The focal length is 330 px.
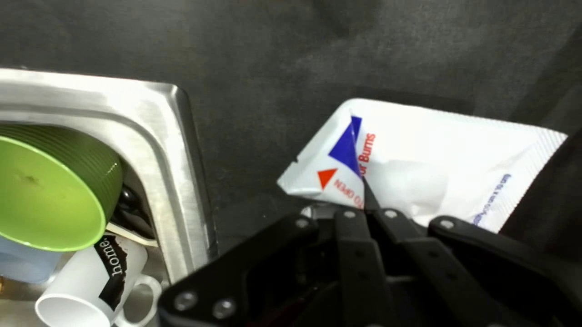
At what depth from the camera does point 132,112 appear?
188mm

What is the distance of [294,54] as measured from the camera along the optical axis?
172mm

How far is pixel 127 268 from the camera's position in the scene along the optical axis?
42.7cm

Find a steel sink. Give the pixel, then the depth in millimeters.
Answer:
(182, 181), 221 millimeters

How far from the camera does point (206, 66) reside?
17.8 cm

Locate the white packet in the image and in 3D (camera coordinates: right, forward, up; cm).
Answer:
(404, 150), at (5.3, 15.7, 0.7)

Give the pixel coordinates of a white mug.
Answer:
(102,277)

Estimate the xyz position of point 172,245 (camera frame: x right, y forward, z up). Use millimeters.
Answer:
(-93, 261, -64)

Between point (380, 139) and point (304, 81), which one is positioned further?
point (304, 81)

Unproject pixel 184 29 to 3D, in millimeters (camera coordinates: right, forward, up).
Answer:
(-54, 167, 67)

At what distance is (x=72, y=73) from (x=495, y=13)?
217mm

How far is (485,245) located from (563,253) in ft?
0.658

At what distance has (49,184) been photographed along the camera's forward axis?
0.337m

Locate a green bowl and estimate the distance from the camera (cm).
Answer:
[50, 190], 34.2 cm

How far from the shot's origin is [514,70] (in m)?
0.172

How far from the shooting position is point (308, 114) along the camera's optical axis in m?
0.192

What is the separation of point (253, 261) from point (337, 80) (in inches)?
4.55

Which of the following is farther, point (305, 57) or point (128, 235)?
point (128, 235)

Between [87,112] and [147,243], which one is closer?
[87,112]

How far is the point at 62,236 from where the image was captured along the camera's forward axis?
0.345m

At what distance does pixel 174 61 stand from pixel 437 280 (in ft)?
0.523
